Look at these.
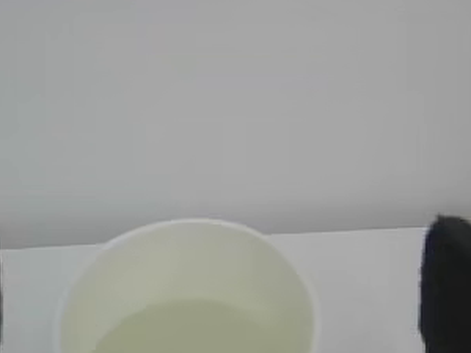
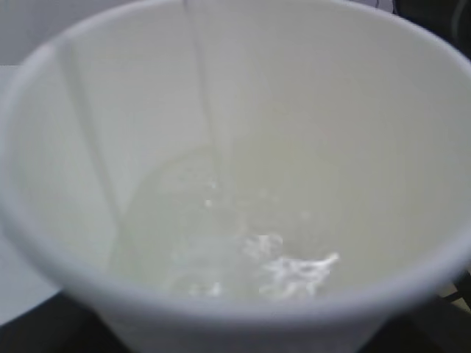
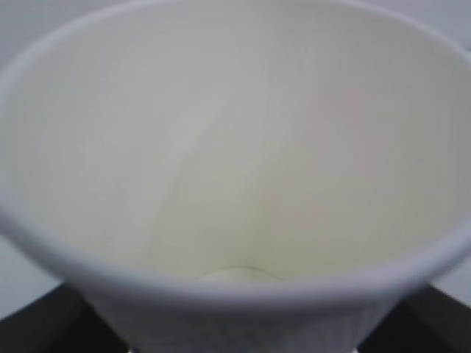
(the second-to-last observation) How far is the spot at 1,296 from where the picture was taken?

238 millimetres

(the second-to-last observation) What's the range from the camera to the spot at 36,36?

575 millimetres

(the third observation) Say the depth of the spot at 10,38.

368 millimetres

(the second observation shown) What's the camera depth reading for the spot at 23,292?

240 millimetres

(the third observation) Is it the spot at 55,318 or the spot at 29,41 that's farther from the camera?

The spot at 29,41

